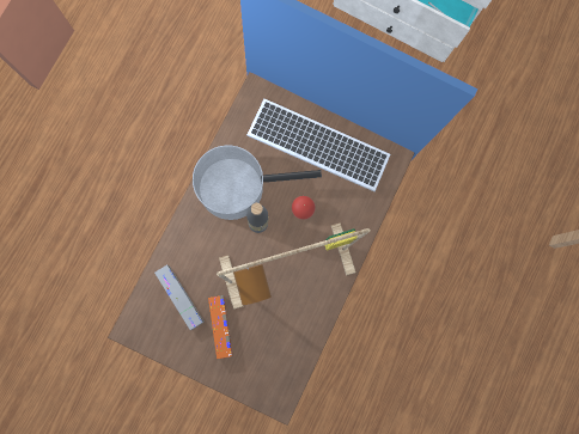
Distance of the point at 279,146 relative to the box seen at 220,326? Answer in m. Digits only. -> 0.58
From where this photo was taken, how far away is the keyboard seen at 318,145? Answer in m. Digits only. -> 1.55
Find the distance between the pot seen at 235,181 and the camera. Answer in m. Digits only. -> 1.53
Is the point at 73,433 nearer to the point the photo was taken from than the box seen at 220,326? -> Nope
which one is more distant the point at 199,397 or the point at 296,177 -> point at 199,397
